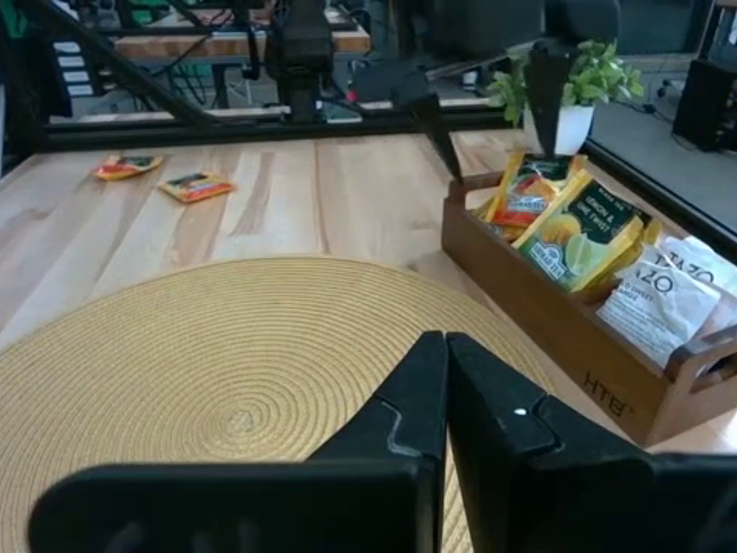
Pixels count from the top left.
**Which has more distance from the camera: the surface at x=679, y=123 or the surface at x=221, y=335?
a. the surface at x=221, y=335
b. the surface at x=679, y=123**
b. the surface at x=679, y=123

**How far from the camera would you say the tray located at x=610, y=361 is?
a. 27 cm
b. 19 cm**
a. 27 cm

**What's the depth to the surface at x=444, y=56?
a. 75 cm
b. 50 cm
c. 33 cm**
c. 33 cm

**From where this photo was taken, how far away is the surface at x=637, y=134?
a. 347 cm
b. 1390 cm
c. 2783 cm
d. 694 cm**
a. 347 cm

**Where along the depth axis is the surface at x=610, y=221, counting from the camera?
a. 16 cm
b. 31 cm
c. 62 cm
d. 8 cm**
b. 31 cm

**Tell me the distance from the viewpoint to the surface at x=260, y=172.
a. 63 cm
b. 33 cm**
a. 63 cm

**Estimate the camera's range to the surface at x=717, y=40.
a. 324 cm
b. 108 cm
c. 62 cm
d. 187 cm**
a. 324 cm

